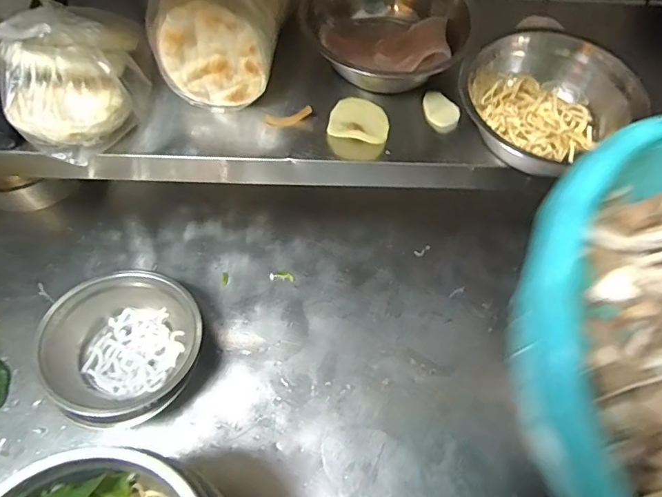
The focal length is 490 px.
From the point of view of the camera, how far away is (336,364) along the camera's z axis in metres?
0.705

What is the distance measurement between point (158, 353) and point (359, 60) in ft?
1.519

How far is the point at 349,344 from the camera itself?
0.719m

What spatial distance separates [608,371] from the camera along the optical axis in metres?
0.323

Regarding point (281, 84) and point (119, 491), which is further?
point (281, 84)

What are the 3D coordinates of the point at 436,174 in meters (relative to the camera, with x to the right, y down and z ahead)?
(0.173, -0.119, 0.789)

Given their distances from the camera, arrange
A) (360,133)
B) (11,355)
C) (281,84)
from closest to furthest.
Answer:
(360,133), (281,84), (11,355)

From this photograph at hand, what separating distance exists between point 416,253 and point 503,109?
1.001 ft

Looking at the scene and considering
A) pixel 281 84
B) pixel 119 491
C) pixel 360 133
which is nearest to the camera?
pixel 119 491

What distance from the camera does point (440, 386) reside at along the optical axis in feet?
2.251

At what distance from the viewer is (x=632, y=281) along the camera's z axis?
345 millimetres

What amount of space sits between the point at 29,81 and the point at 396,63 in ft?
1.224

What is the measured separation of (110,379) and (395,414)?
1.249 feet

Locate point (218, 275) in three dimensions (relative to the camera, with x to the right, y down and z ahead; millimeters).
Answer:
(-173, 42, 774)

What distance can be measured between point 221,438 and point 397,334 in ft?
0.922

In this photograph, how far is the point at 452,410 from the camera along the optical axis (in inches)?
26.45

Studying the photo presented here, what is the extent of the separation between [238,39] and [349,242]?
0.396m

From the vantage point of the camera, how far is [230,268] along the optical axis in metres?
0.782

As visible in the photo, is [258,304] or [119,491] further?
[258,304]

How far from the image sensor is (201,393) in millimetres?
698

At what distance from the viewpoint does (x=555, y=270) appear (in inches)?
9.39

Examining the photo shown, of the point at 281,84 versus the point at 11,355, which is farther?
the point at 11,355

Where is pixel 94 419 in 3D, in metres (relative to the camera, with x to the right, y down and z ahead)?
(-0.287, 0.208, 0.618)
